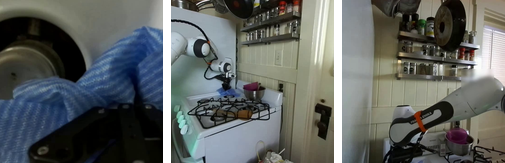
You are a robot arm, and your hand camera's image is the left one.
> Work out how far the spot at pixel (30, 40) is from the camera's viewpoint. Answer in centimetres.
Approximately 16.0 centimetres.
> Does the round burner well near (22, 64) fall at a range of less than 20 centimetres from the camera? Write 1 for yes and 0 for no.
1
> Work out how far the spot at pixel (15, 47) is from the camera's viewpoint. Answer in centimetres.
Roughly 14.6 centimetres.
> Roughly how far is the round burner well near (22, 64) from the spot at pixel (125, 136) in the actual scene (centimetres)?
About 10.3 centimetres apart.
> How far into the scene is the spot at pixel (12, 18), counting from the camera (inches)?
6.1 inches.
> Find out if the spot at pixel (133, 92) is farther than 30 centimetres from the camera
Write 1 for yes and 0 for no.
0
